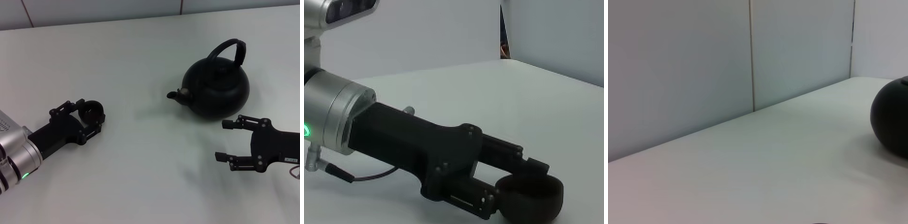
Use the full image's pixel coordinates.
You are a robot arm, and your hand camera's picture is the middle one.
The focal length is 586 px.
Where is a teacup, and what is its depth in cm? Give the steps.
Position in the image: (530, 203)
Edges: (497, 202), (562, 202)
Size in pixels = 562 - 497 = 65 px
Real size ~ 5.0 cm
Distance from the camera = focal length * real size / size in pixels = 586 * 5.0 / 65 = 45.1 cm
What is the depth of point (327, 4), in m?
0.41
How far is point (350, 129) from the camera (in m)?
0.46
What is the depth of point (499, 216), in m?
0.47
